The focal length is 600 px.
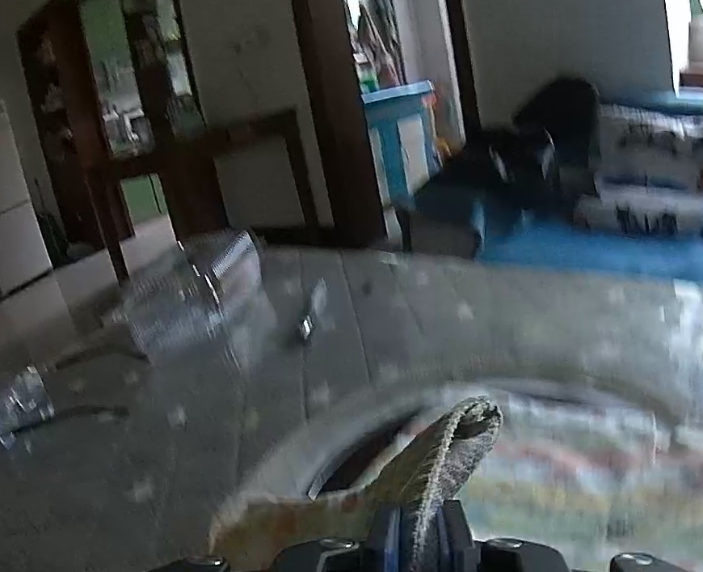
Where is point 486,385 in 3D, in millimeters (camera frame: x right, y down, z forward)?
(104, 76, 447)

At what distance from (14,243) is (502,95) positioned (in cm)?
384.4

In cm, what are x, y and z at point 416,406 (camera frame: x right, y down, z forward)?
(4.8, 9.0, 43.8)

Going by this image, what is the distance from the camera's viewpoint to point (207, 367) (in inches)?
22.61

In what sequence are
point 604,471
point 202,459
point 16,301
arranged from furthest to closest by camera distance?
point 16,301 > point 202,459 > point 604,471

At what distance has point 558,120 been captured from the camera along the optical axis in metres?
1.859

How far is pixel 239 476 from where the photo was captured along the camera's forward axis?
1.314ft

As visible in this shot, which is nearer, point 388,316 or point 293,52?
point 388,316

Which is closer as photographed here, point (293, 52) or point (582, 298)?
point (582, 298)

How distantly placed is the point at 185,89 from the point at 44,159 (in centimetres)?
203.9

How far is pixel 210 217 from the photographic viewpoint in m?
3.466

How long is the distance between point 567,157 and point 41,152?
178.59 inches

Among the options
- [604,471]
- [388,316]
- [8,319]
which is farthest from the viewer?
[8,319]

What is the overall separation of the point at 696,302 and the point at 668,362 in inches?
4.87

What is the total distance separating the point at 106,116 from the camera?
4.830 metres

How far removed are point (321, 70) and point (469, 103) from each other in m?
0.802

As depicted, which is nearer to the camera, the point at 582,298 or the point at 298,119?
the point at 582,298

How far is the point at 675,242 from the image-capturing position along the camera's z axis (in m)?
1.492

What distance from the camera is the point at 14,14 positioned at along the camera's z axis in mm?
4224

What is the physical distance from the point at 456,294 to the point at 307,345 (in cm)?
16.7

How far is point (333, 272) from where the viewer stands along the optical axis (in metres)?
0.756

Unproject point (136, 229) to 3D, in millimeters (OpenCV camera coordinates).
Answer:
(-1837, -519, 4863)

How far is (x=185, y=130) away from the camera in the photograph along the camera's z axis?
122.56 inches
